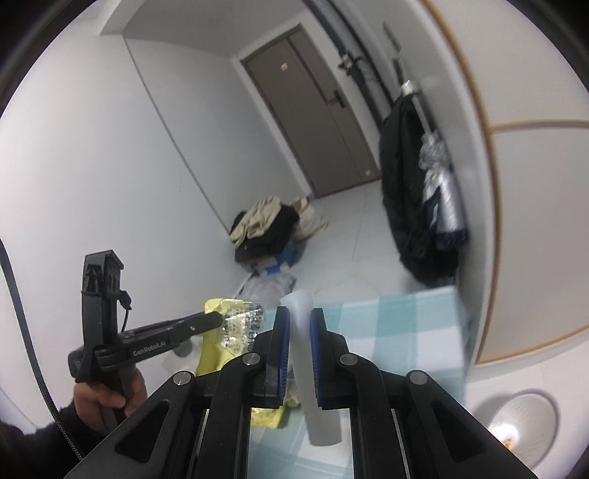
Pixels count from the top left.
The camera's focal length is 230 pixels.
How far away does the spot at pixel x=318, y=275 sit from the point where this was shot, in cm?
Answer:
~138.0 centimeters
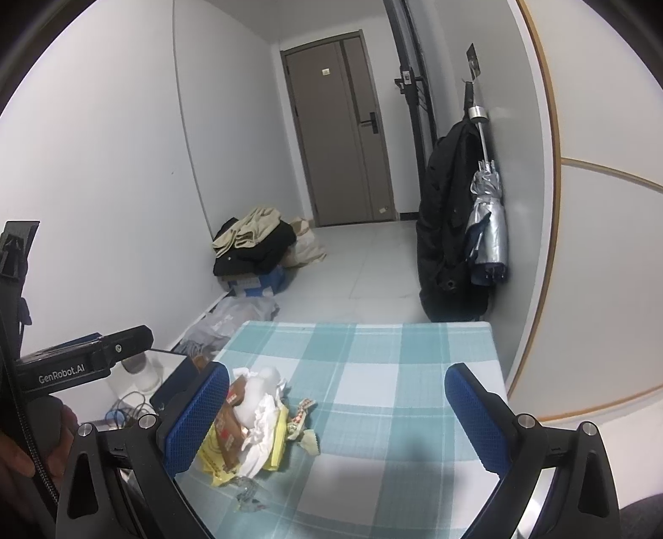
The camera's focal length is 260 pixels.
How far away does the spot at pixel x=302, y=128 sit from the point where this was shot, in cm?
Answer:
~236.0 centimeters
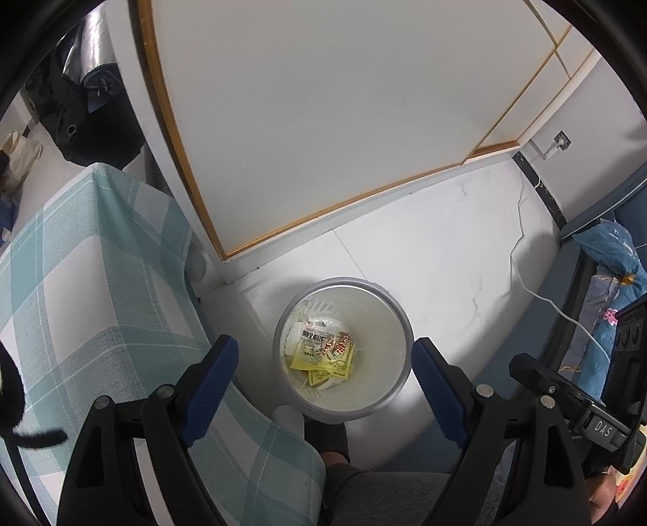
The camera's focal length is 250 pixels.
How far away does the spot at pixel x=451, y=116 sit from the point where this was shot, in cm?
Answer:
~38.8 centimeters
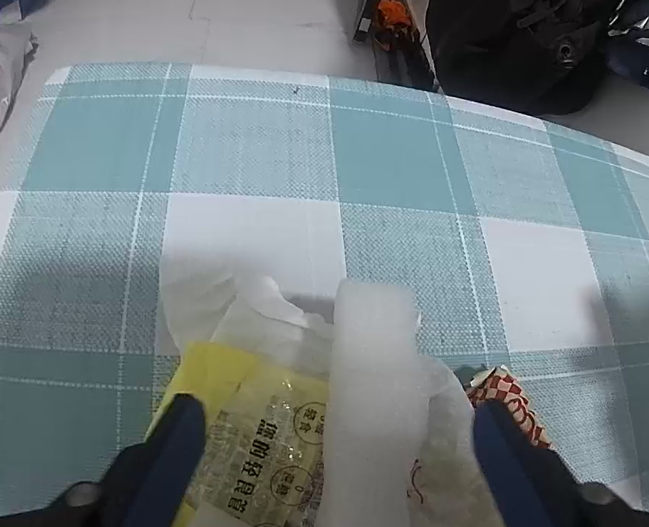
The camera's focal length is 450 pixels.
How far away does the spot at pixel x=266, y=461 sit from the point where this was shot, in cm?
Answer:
~12.6 centimeters
